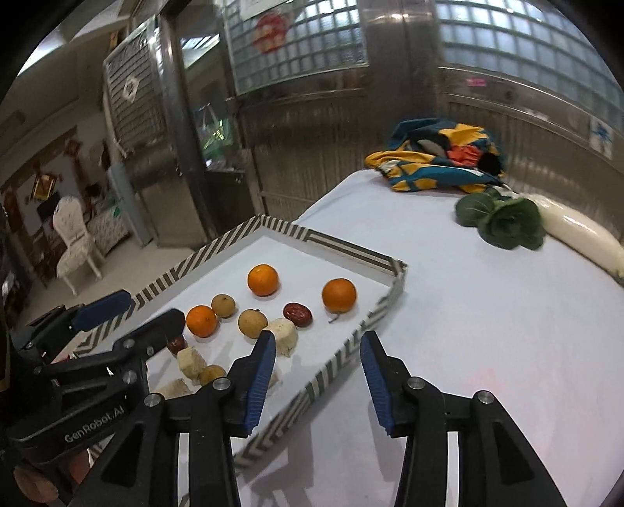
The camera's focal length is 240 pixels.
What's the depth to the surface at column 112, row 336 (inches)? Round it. 8
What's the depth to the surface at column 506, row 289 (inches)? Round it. 8
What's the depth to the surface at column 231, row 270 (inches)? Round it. 12
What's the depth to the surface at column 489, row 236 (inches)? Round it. 11
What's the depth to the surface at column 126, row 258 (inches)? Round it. 85
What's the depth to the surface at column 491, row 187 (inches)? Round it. 14
